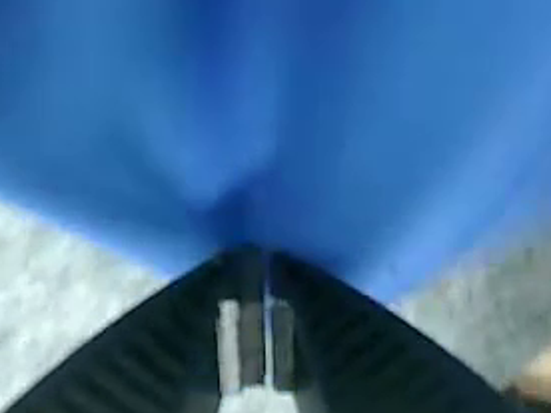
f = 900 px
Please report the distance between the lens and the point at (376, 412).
3.9 in
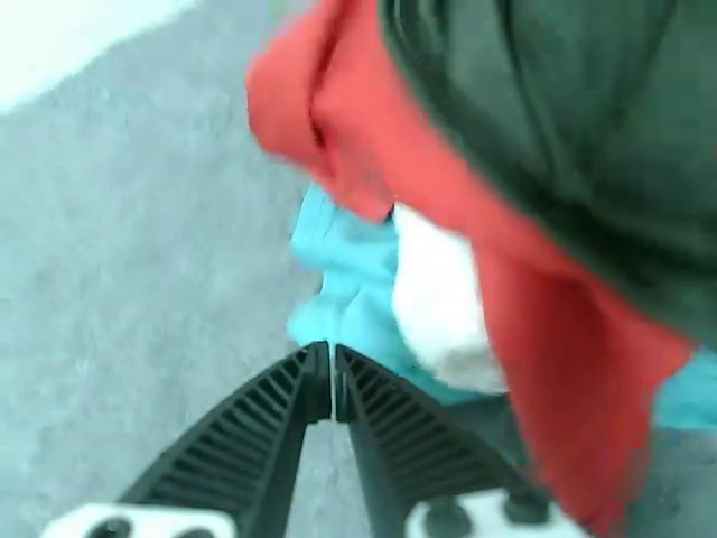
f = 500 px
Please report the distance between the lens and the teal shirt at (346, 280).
8.7 in
